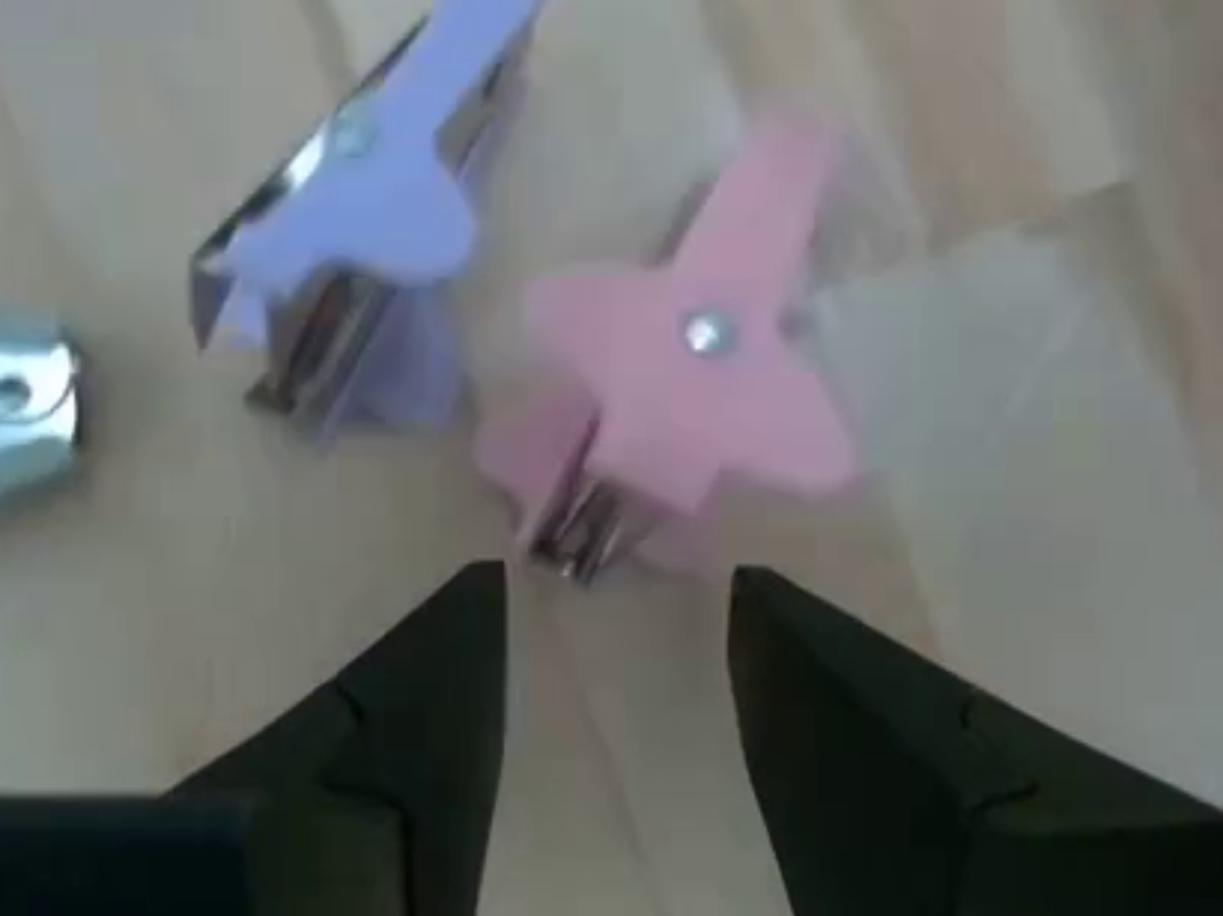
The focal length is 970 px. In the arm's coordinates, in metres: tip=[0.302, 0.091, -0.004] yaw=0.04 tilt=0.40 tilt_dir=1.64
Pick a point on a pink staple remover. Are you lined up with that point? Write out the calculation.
Pink staple remover: pixel (690, 401)
Spot straight below the gripper: (616, 590)
Offset right in the picture ≈ 0.005 m
Offset up in the picture ≈ 0.021 m
Picture right, in the arm's axes = (cos(yaw), sin(yaw)) = (cos(0.04), sin(0.04)) = (0.999, 0.040)
Picture up, in the arm's axes = (-sin(yaw), cos(yaw)) = (-0.040, 0.999)
Move = offset right · picture right + offset up · picture up = 0.005 · (0.999, 0.040) + 0.021 · (-0.040, 0.999) = (0.004, 0.021) m
Target = tip + move = (0.302, 0.091) + (0.004, 0.021) = (0.306, 0.112) m
Length of the move = √(0.004² + 0.021²) = 0.021 m
Lined up (within 0.02 m)? 0.021 ≥ 0.02, so no
